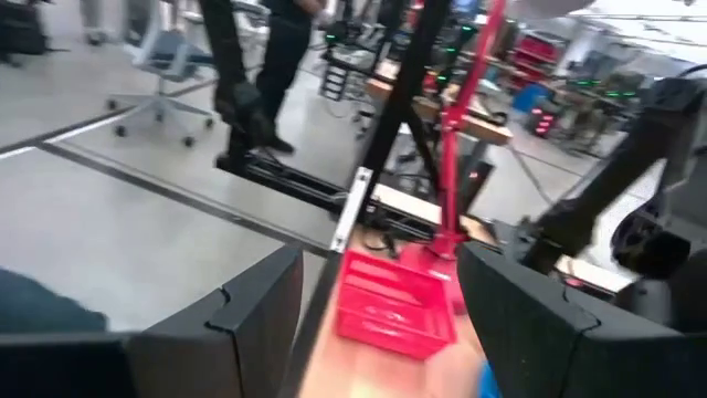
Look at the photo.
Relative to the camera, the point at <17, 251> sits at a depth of one hundred thirty-four centimetres.
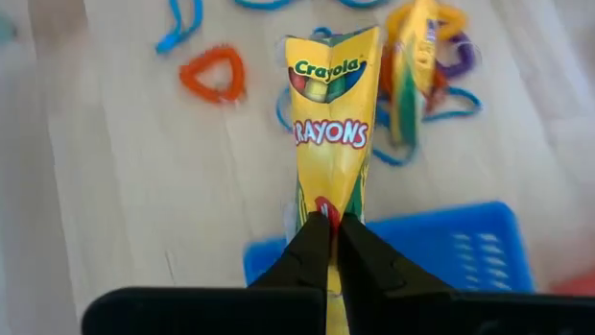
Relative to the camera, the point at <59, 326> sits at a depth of twenty-two centimetres.
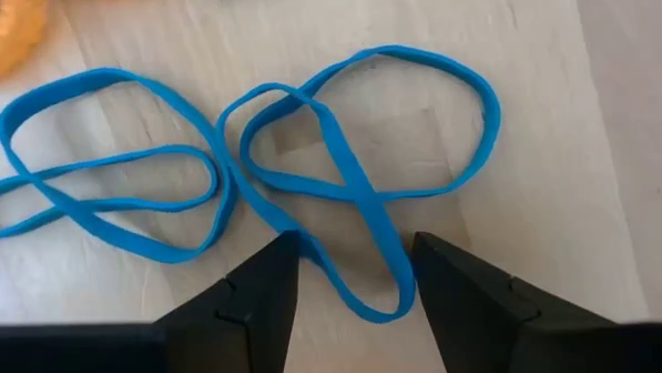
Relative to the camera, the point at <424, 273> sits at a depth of ten centimetres.
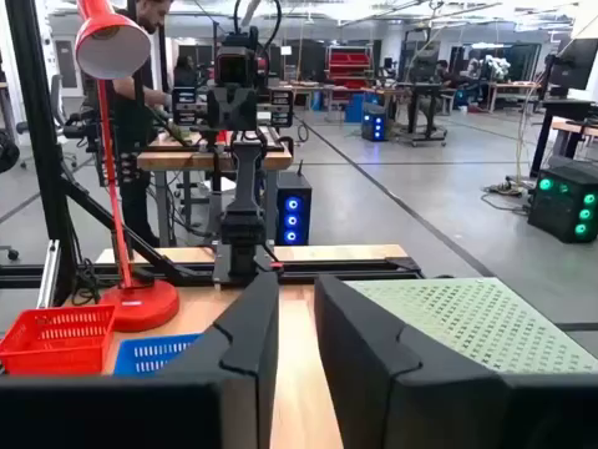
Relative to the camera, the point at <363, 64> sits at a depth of five hundred sixty-one centimetres.
